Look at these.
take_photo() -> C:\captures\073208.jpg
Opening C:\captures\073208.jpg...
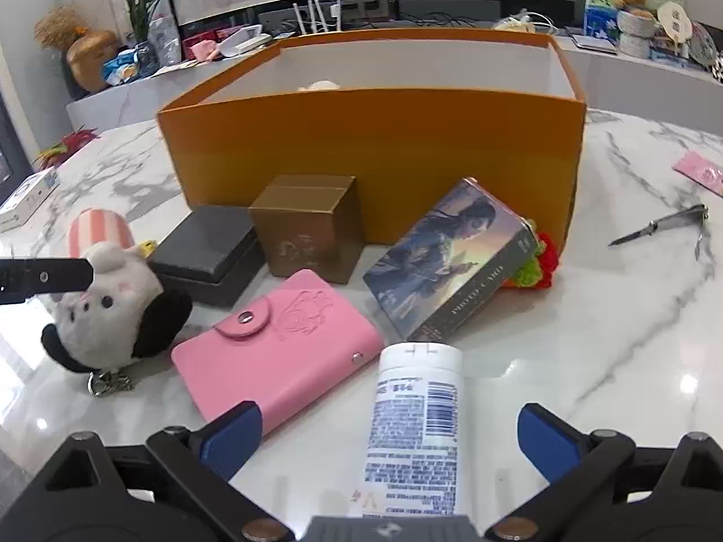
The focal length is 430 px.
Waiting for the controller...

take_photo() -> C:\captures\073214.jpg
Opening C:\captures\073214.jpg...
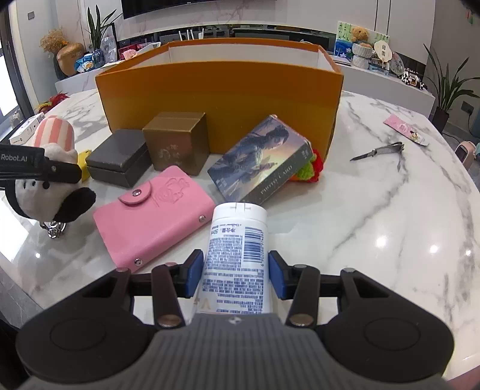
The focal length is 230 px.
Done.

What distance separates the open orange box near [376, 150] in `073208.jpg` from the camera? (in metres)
~0.247 metres

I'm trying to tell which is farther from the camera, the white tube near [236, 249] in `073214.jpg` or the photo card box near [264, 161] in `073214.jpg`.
the photo card box

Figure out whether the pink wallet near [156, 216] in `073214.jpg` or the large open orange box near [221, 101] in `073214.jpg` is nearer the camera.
the pink wallet

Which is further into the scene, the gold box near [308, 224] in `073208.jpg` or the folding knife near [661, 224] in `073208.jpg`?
the folding knife

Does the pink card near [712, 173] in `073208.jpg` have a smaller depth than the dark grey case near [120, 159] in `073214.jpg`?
nope

